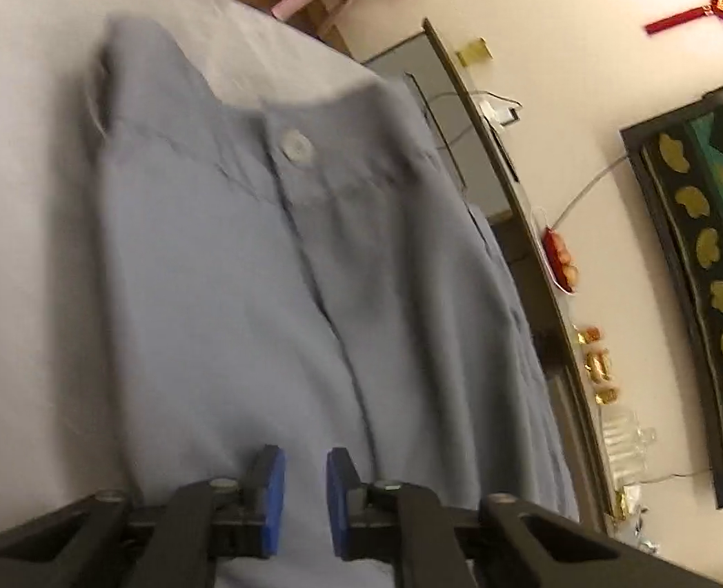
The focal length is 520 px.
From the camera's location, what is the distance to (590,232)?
1.692 m

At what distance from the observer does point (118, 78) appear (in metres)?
0.145

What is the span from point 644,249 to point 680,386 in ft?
1.683

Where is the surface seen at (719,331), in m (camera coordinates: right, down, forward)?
(1.233, 0.091, 1.442)

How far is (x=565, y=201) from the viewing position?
5.629 feet

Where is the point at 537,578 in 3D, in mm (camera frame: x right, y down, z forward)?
(28, 42, 66)

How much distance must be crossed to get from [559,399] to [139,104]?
1.530 m

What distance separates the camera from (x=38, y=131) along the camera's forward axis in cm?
13.8

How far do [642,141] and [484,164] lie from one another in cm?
59.1

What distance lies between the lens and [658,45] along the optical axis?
1467mm

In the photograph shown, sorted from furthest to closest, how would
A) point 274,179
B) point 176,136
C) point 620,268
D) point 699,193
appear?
point 620,268, point 699,193, point 274,179, point 176,136

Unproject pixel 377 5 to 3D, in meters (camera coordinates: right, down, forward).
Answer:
(0.091, -1.182, 1.872)

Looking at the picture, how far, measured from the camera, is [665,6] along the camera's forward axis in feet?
4.660

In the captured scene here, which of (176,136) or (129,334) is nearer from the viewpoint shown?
(129,334)

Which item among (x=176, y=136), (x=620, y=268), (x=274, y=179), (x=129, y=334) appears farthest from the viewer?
(x=620, y=268)

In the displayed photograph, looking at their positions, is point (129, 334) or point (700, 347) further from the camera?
point (700, 347)

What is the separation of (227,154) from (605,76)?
5.969 ft

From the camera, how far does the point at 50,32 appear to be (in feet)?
0.507

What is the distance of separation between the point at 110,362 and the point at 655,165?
1.771 m

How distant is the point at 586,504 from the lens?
1461 millimetres

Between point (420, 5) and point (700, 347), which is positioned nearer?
point (700, 347)

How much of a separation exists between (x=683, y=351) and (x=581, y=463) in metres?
0.583

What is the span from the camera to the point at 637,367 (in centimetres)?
167.3
